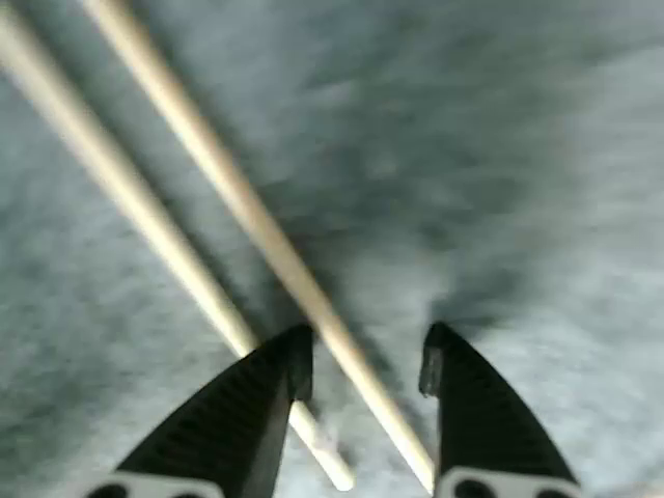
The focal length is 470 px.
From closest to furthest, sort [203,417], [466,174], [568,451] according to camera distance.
1. [203,417]
2. [466,174]
3. [568,451]

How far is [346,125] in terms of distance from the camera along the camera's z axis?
4.03 inches

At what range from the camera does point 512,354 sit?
12.7cm

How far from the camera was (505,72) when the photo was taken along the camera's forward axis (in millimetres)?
102

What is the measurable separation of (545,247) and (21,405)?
13.7 centimetres

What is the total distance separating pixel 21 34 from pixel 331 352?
9.6cm

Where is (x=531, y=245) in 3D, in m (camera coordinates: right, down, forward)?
(0.047, -0.001, 0.117)

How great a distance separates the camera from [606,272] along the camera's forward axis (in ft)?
0.399

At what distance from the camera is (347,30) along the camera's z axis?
96mm

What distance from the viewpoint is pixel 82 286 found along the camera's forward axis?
108 mm

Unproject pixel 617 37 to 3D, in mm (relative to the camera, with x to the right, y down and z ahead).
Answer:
(60, -46, 102)

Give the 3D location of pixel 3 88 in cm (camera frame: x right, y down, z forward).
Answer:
(-6.8, -3.2, 9.3)

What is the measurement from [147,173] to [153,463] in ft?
0.190

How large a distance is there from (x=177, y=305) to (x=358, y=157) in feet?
0.181

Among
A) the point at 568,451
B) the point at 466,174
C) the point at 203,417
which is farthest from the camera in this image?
the point at 568,451

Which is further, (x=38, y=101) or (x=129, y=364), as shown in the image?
(x=129, y=364)

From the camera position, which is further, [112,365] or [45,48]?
[112,365]

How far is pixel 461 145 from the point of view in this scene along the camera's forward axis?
10.7 cm

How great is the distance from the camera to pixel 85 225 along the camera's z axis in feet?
0.340

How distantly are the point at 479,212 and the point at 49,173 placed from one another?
0.096 meters

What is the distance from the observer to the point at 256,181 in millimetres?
104

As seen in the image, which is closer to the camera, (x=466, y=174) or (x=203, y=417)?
(x=203, y=417)
